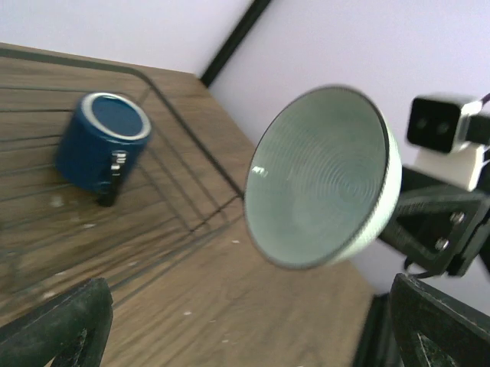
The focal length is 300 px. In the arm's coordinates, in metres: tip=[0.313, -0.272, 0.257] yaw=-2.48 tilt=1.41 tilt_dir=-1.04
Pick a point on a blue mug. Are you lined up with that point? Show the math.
Blue mug: at (106, 135)
Spot straight below the gripper: below the image
Offset right in the image ≈ -0.079 m
Offset up in the image ≈ 0.220 m
Image right, in the arm's axes = (cos(yaw), sin(yaw)) = (cos(-2.48), sin(-2.48)) = (-0.789, -0.614)
Image up, in the arm's axes = (-sin(yaw), cos(yaw)) = (0.614, -0.789)
Move = offset right · image right + offset up · image up = -0.079 · (-0.789, -0.614) + 0.220 · (0.614, -0.789) = (0.197, -0.125) m
Target = tip + move = (0.313, -0.272) + (0.197, -0.125) = (0.510, -0.397) m
Length of the move = √(0.197² + (-0.125)²) = 0.233 m
Lined up (within 0.02 m)? 0.233 ≥ 0.02, so no
